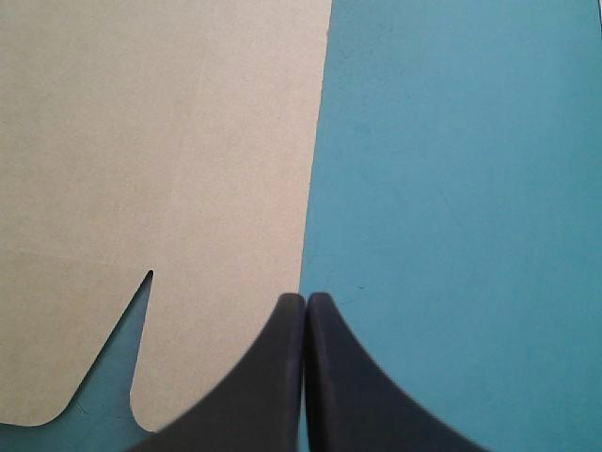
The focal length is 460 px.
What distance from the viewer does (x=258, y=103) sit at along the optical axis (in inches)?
15.01

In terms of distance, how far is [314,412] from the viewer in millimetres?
89

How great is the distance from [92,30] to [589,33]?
0.487 m

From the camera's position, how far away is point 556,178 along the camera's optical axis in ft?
1.361

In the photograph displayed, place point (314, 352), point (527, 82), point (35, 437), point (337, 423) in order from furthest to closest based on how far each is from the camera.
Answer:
point (527, 82)
point (35, 437)
point (314, 352)
point (337, 423)

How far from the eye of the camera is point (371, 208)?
1.206 feet

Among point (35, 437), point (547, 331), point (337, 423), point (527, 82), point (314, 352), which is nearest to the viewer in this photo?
point (337, 423)

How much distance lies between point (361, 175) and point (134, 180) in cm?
17.4

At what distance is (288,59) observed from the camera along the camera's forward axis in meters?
0.404

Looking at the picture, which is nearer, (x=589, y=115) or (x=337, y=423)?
(x=337, y=423)

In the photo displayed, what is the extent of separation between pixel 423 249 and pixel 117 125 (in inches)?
9.91

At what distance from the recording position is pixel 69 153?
33.3cm

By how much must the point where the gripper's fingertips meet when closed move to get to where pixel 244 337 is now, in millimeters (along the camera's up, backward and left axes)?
(-57, -188, 39)

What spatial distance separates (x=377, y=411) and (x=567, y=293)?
0.368m

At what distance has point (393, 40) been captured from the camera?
17.15 inches

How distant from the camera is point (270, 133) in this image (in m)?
0.373

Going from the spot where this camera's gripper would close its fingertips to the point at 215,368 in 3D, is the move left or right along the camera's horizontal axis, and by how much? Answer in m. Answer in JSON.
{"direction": "left", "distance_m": 0.055}

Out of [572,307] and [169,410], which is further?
[572,307]

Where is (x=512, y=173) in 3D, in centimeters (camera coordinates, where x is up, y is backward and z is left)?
(2.7, -40.7, -18.4)

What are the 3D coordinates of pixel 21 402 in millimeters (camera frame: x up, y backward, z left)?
(-115, -272, 162)

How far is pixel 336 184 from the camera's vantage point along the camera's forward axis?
37.0 centimetres

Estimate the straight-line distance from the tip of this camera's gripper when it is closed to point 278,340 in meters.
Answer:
0.031

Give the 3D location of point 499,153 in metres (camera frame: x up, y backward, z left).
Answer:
(0.044, -0.412, -0.176)

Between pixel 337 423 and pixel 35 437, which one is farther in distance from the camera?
pixel 35 437

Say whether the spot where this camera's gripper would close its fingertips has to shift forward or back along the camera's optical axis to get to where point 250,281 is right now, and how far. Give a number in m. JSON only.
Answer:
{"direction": "forward", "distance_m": 0.203}

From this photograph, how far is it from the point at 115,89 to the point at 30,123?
64 mm

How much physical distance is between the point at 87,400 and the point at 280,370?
251 mm
